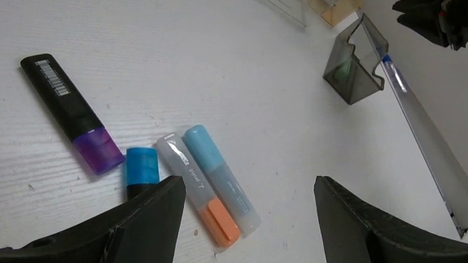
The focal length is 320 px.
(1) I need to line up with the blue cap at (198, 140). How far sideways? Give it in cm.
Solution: 5.4 to the left
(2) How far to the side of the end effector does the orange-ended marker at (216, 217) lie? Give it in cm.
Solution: 3.5 to the left
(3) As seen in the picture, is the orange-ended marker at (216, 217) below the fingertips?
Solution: yes
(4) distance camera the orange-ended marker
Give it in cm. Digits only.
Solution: 29.0
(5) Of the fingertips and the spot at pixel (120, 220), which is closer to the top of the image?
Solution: the fingertips
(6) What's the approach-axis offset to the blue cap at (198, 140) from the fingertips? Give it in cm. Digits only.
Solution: 11.7
